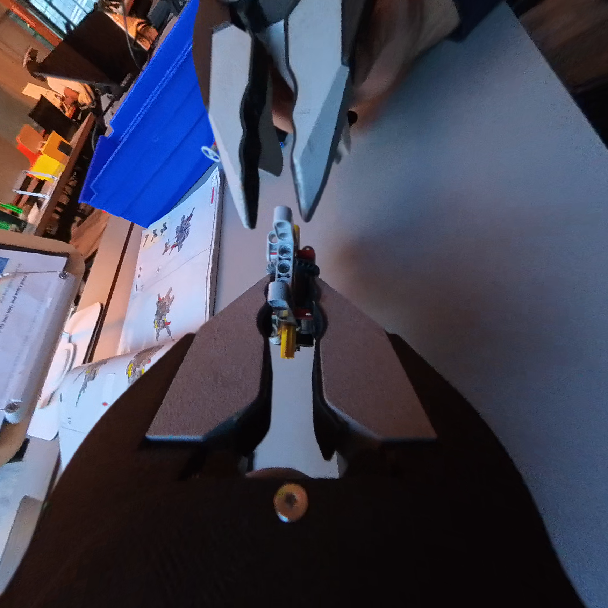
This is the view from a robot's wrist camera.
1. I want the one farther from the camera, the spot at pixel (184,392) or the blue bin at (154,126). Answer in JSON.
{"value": "blue bin at (154,126)"}
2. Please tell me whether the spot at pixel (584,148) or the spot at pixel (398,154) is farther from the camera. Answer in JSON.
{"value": "spot at pixel (398,154)"}
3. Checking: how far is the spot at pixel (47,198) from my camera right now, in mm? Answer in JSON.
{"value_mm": 1493}
